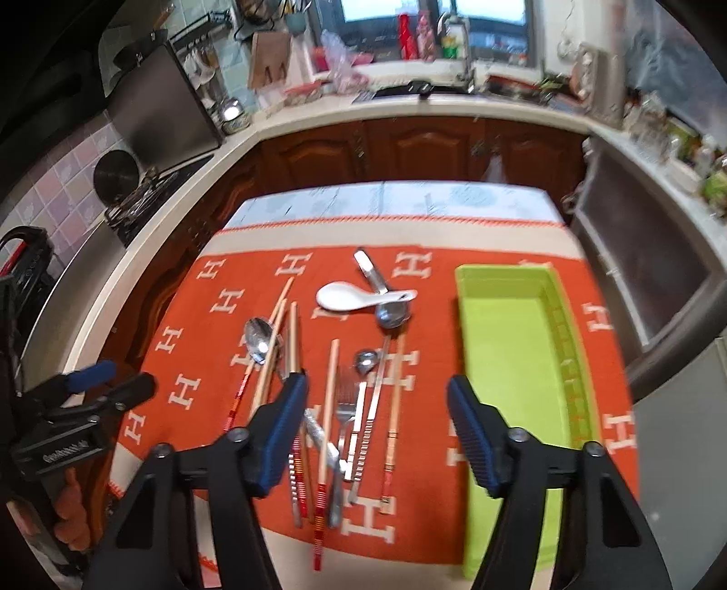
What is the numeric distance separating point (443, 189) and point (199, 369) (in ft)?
1.654

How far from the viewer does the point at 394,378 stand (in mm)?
274

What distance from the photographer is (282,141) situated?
2.433 ft

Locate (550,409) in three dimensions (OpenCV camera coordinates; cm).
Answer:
(17.4, 9.7, 22.7)

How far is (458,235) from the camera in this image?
0.391 metres

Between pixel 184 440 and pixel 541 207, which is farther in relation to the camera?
pixel 541 207

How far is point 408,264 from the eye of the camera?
367 mm

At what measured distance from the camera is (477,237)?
0.384 meters

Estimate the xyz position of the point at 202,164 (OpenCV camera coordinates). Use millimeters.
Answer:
(-474, -403, 585)

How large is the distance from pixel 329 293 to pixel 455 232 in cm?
20.8

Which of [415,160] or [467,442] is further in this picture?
[415,160]

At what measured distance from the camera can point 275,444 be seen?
2.98 inches

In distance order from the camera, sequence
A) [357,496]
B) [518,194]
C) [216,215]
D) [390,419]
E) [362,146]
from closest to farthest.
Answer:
[357,496], [390,419], [518,194], [216,215], [362,146]

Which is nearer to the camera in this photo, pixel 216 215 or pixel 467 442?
pixel 467 442

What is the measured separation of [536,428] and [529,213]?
364mm

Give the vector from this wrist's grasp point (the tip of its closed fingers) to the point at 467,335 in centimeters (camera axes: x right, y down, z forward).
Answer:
(8.2, -1.5, 11.4)

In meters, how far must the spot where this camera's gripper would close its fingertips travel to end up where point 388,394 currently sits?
0.145

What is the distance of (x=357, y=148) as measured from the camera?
75.2cm

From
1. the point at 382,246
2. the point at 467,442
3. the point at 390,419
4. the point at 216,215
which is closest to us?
the point at 467,442

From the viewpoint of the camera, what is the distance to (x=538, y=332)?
279 mm

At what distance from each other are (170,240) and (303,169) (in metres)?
0.523

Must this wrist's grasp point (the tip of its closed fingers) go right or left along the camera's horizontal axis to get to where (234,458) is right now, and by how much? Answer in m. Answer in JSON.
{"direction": "left", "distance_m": 0.041}

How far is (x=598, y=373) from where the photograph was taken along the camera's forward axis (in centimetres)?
23.6

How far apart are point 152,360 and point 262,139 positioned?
2.449ft

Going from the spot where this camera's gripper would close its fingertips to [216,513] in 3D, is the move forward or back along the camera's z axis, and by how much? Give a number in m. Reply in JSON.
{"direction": "back", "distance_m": 0.084}

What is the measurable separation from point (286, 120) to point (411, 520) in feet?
3.287

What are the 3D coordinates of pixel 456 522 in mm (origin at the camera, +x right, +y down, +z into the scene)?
(70, 181, 184)
